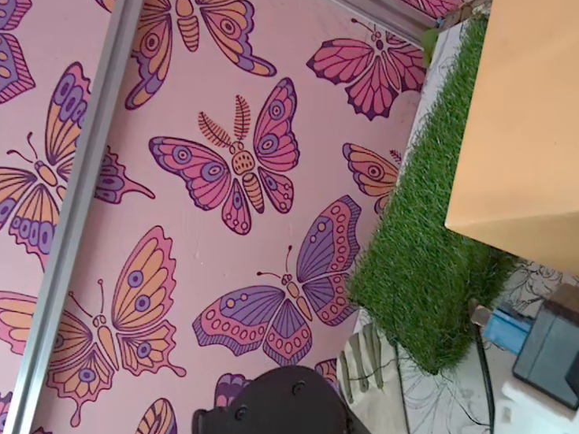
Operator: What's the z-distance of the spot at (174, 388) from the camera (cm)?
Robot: In this image, the depth of the spot at (174, 388) is roughly 75.5 centimeters.
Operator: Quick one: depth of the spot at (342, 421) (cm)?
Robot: The z-distance from the camera to the spot at (342, 421) is 19.0 centimeters.
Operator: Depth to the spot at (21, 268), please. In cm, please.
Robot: Along the camera's viewing axis, the spot at (21, 268) is 70.6 centimeters out.
